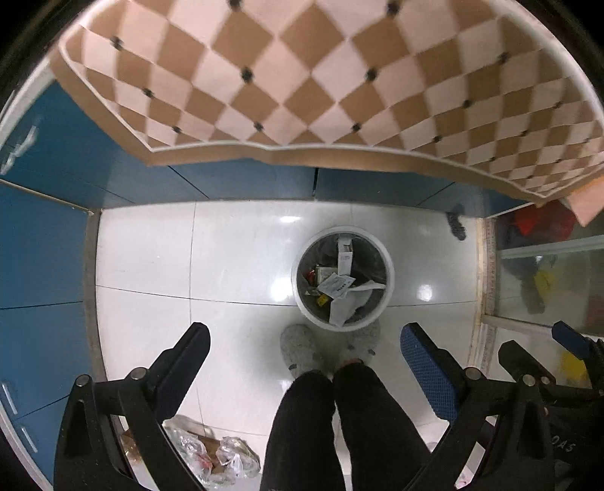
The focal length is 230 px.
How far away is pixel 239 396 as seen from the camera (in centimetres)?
78.0

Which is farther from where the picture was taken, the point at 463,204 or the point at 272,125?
the point at 463,204

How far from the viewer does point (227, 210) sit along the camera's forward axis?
82.3 cm

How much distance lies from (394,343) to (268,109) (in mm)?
863

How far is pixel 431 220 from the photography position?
828 millimetres

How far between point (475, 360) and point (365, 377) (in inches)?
27.99

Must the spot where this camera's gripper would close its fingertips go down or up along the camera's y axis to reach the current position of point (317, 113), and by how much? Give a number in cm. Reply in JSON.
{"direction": "up", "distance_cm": 21.0}

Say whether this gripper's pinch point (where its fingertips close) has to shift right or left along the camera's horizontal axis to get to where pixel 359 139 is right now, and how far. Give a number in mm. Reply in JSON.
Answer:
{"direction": "right", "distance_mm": 82}

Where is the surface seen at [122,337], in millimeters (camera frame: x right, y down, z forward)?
(-844, 380, 787)

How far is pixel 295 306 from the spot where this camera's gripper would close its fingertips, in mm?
697

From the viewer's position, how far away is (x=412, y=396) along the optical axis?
787mm

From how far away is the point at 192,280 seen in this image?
2.661 feet

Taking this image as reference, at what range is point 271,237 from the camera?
2.695 ft

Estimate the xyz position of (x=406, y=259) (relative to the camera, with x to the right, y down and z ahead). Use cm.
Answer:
(39.3, 1.3, 82.2)

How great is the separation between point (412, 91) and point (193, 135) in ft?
0.980

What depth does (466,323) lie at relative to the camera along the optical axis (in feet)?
2.695

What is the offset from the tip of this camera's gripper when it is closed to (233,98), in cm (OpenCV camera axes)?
(-8.0, -21.6, 8.1)

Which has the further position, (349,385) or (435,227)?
(435,227)

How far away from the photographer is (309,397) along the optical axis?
507mm

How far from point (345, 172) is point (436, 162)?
0.718ft

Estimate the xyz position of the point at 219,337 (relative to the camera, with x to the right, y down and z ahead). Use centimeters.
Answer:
(-31.5, 30.8, 79.9)

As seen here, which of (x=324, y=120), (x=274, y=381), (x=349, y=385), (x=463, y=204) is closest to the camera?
(x=324, y=120)

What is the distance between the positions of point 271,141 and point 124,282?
37.50 inches

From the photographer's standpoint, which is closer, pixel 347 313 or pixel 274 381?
pixel 347 313

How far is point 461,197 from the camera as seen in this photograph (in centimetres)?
57.0

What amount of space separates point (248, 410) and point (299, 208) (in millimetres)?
835

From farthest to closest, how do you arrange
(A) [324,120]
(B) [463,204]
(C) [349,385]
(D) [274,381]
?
1. (D) [274,381]
2. (B) [463,204]
3. (C) [349,385]
4. (A) [324,120]
